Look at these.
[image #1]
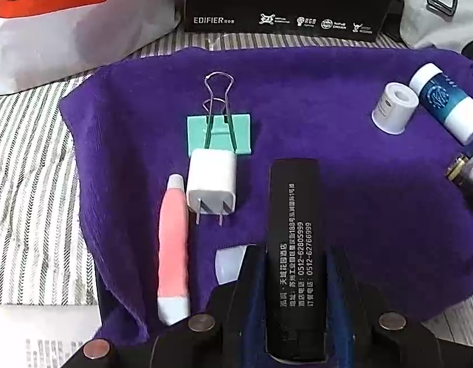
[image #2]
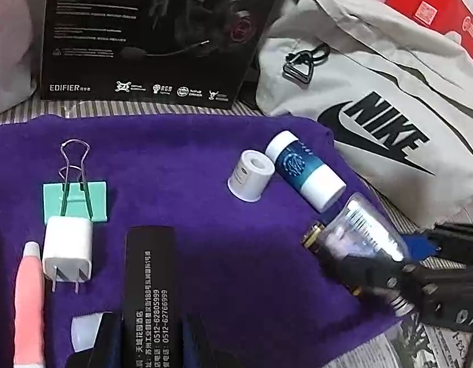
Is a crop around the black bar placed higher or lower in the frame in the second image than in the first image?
lower
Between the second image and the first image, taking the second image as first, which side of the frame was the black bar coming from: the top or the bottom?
the bottom
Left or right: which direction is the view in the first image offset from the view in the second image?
left
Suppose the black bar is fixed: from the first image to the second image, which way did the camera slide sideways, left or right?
right
